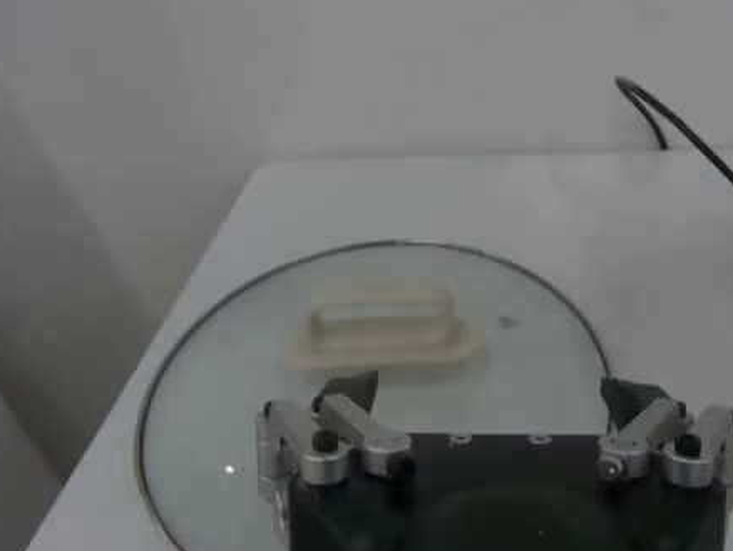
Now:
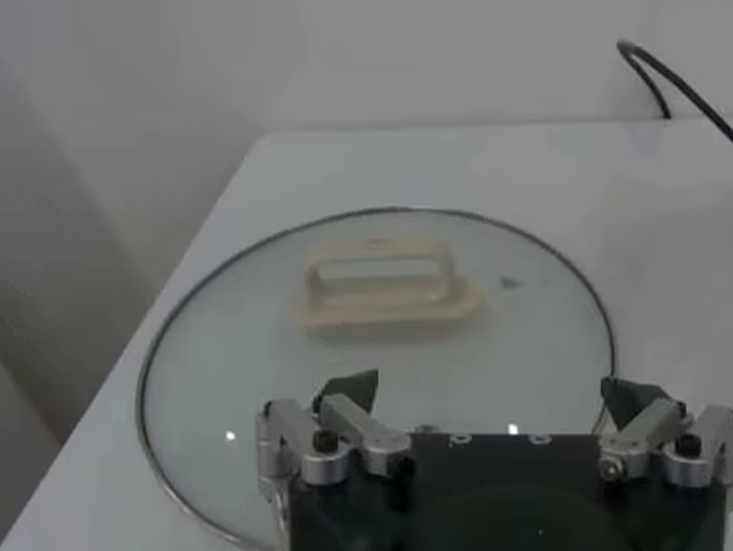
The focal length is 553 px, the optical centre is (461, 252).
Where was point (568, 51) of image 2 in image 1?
[567, 84]
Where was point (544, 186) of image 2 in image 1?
[543, 221]
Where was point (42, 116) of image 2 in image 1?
[43, 141]
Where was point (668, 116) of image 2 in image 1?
[665, 147]
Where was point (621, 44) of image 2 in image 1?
[620, 82]
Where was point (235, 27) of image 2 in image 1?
[238, 57]
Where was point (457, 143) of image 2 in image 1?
[457, 174]
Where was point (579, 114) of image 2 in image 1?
[577, 146]
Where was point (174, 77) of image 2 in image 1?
[176, 105]
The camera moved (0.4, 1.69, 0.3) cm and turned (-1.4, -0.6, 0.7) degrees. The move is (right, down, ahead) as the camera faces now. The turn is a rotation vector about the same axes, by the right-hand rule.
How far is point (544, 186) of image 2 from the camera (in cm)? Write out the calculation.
Match in image 1: (543, 221)
Lens distortion: small
Corrected for the turn = (543, 221) rotated by (1.4, 0.6, -0.7) degrees = (549, 206)
Disparity in y = 206 − 186 = 20 px
Pixels from centre = 206 − 252 = -46 px
Depth = (focal length × move down − pixels from centre × move ahead) / disparity = (553 × 1.69 − (-46) × 0.3) / 20 = (934.57 − (-13.8)) / 20 = 948.37 / 20 = 47.4 cm
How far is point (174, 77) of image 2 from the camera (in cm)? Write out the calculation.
Match in image 1: (176, 105)
Lens distortion: small
Corrected for the turn = (176, 105) rotated by (1.4, 0.6, -0.7) degrees = (180, 95)
Disparity in y = 95 − 77 = 18 px
Pixels from centre = 95 − 252 = -157 px
Depth = (focal length × move down − pixels from centre × move ahead) / disparity = (553 × 1.69 − (-157) × 0.3) / 18 = (934.57 − (-47.1)) / 18 = 981.67 / 18 = 54.5 cm
